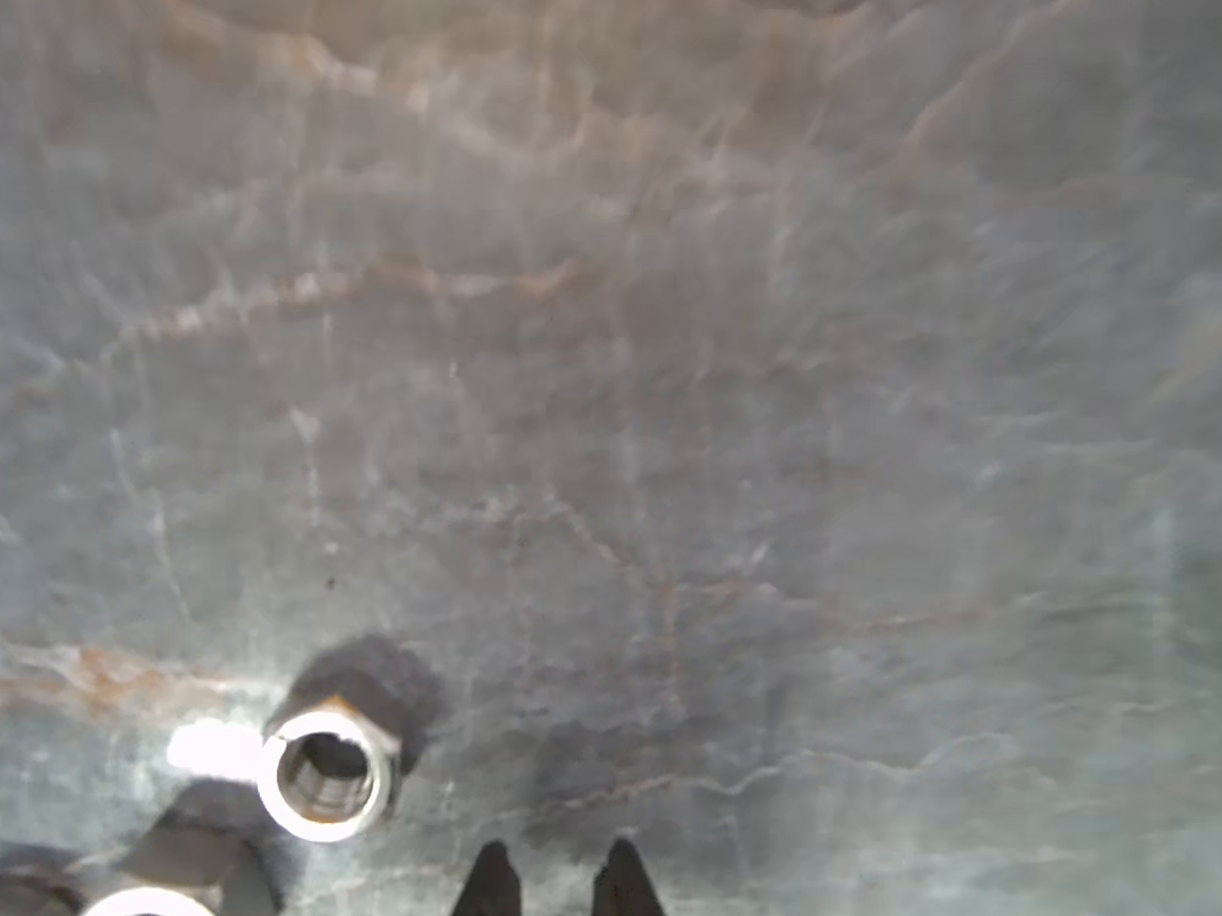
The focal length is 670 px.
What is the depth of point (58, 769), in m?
0.097
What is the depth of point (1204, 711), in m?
0.102
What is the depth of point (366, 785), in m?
0.097
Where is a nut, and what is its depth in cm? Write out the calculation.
Pixel: (329, 755)
Opposite edges: (270, 732), (385, 814)
Apparent size = sqrt((385 - 270)**2 + (814 - 732)**2) = 141 px
Real size ~ 2.0 cm
Depth = focal length * real size / apparent size = 670 * 2.0 / 141 = 9.5 cm
